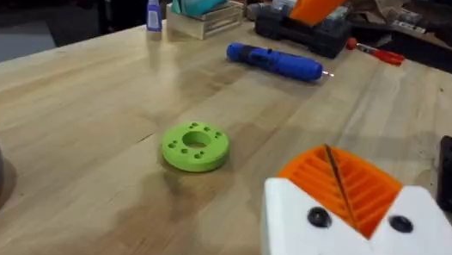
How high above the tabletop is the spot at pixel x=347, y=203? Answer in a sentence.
It's 0.208 metres up.
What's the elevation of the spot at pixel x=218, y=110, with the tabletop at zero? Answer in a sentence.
It's 0.000 metres up.
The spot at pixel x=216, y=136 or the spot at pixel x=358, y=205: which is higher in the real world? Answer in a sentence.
The spot at pixel x=358, y=205 is higher.
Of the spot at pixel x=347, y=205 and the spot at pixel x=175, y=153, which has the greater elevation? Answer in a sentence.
It's the spot at pixel x=347, y=205.
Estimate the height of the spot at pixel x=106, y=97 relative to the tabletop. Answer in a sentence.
Its height is 0.000 metres.
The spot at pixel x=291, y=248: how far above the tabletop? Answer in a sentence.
It's 0.214 metres up.
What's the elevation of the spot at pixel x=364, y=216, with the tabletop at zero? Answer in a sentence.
Its height is 0.208 metres.
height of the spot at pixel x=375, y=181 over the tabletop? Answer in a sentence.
It's 0.212 metres up.
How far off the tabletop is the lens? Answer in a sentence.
The camera is at 0.279 metres.
